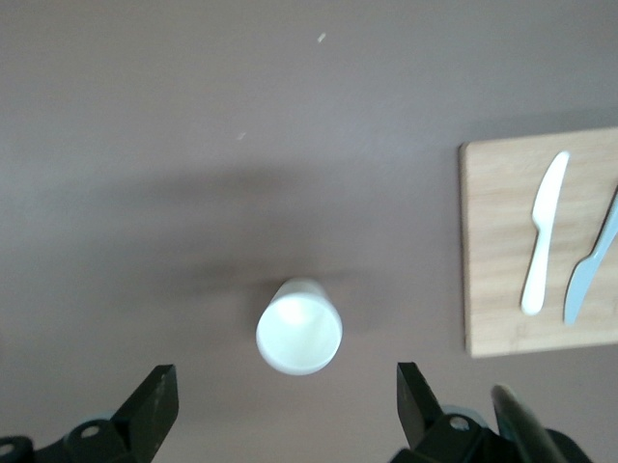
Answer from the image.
The camera is separated from the wooden board seen at column 531, row 242 by 40.1 centimetres.
The estimated distance from the wooden board seen at column 531, row 242 to the surface at column 335, row 83 is 26.9 centimetres.
The camera depth at the surface at column 379, row 291 is 41.9 centimetres.
The actual distance between the surface at column 242, row 18 and the surface at column 379, row 291 is close to 31.7 centimetres.
The camera sees the surface at column 242, row 18 at a depth of 36.6 centimetres.
The distance from the camera to the surface at column 335, row 83 is 37.8 centimetres.
